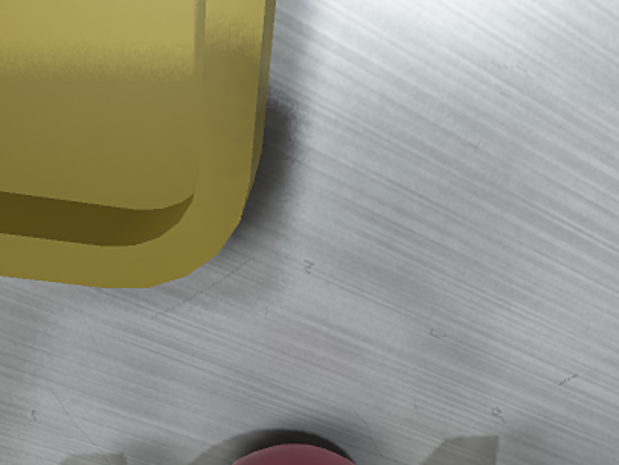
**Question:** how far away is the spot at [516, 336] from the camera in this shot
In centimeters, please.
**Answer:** The camera is 10.2 centimeters from the spot at [516, 336].

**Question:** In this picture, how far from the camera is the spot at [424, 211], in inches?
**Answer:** Roughly 3.6 inches from the viewpoint.

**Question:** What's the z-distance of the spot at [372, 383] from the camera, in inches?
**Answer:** About 4.2 inches.

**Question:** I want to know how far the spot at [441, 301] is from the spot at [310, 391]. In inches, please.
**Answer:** That's roughly 1.2 inches.

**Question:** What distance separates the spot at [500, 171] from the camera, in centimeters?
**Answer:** Maybe 9.0 centimeters.

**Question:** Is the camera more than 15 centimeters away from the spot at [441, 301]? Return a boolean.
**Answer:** false

